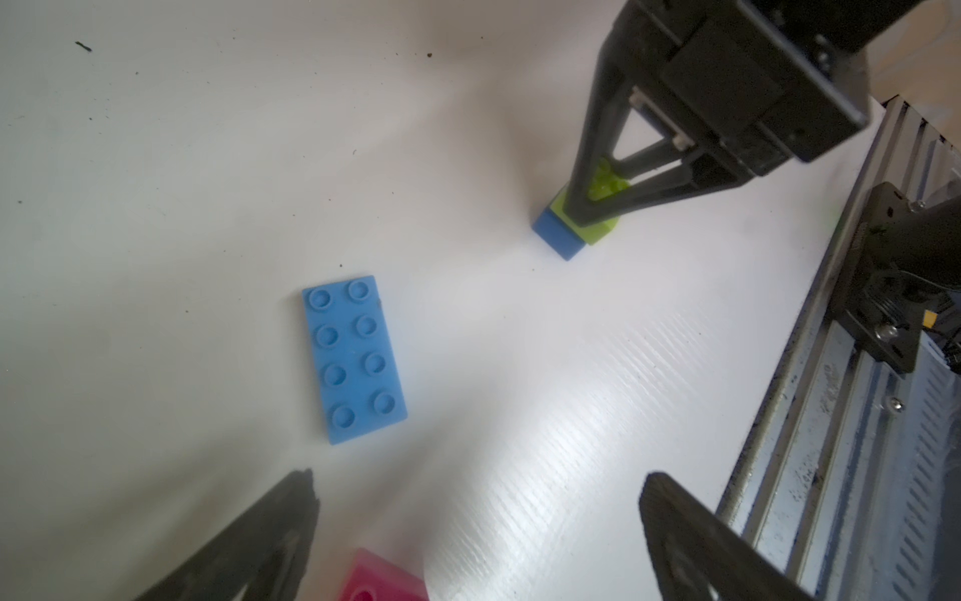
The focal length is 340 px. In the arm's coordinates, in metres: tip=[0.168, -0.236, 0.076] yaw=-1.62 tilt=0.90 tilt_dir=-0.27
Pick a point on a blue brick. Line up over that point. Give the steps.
Blue brick: at (362, 397)
Spot straight below the gripper: (440, 473)
Offset right in the image ≈ -0.037 m
Offset up in the image ≈ 0.028 m
Image right, in the arm's axes = (cos(yaw), sin(yaw)) = (cos(-1.62), sin(-1.62)) = (-0.049, -0.999)
Image up, in the arm's axes = (-sin(yaw), cos(yaw)) = (0.999, -0.049)
Move = offset right × image right + offset up × image up = -0.037 × (-0.049, -0.999) + 0.028 × (0.999, -0.049) = (0.030, 0.036) m
Goal = tip + move = (0.168, -0.236) + (0.030, 0.036) = (0.198, -0.200) m
Length of the move = √(0.030² + 0.036²) = 0.047 m
Lined up already (within 0.02 m)? 0.047 ≥ 0.02, so no
